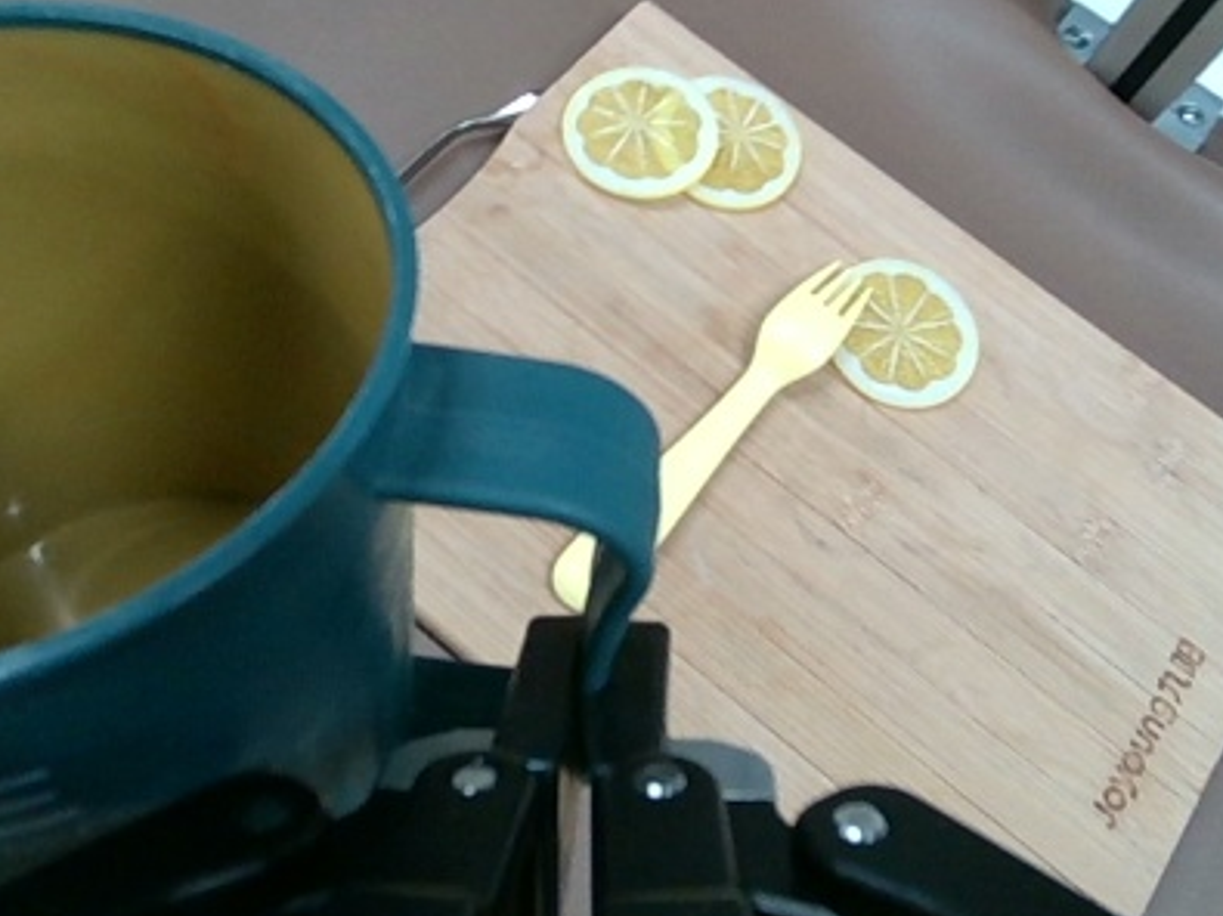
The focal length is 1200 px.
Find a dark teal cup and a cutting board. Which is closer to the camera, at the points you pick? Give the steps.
Dark teal cup: at (66, 416), depth ≈ 15.9 cm
Cutting board: at (1004, 601), depth ≈ 40.5 cm
Comparison: 15.9 < 40.5
Closer to the camera: dark teal cup
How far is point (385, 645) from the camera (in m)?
0.13
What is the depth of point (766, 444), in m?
0.41
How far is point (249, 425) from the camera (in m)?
0.17
